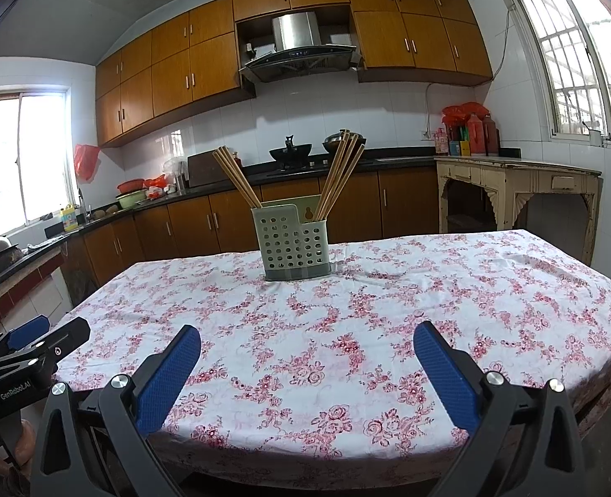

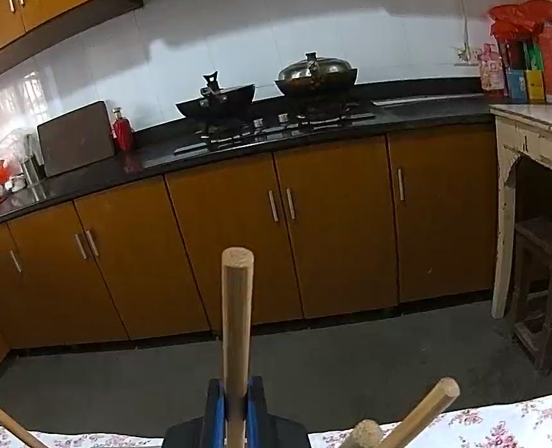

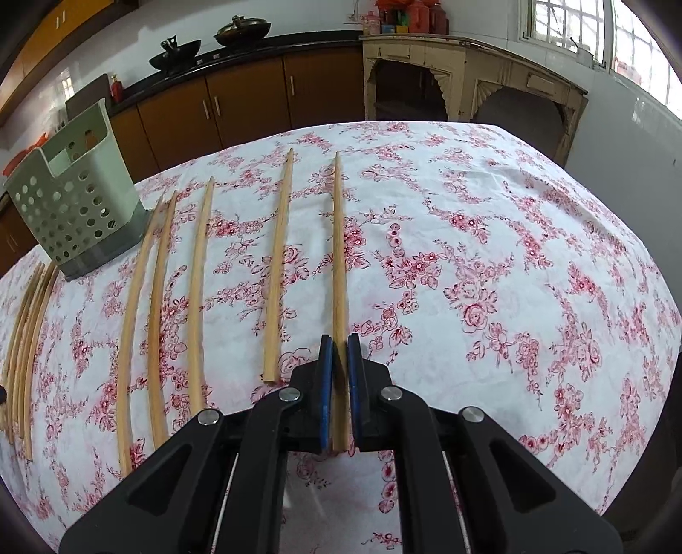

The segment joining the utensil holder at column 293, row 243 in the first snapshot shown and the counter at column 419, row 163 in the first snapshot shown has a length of 1.37 m.
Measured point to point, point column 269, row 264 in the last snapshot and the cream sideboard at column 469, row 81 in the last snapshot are 0.74 m apart.
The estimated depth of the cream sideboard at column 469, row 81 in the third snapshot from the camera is 0.51 m.
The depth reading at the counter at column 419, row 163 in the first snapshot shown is 1.47 m.
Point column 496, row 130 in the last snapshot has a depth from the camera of 0.38 m.
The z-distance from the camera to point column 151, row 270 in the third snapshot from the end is 0.64 m.
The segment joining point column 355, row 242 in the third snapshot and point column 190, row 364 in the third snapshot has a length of 0.13 m.
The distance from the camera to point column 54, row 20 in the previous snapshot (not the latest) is 1.31 m.
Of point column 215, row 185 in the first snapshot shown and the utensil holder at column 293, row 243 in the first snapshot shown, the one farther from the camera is point column 215, row 185 in the first snapshot shown.
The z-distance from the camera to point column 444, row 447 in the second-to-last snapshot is 0.31 m.
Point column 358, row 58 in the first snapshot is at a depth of 1.50 m.
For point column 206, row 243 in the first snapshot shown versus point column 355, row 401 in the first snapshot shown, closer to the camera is point column 355, row 401 in the first snapshot shown.
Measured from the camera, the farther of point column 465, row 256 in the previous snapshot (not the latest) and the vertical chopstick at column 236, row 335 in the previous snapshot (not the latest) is point column 465, row 256 in the previous snapshot (not the latest).
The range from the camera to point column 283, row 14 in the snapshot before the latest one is 1.61 m.
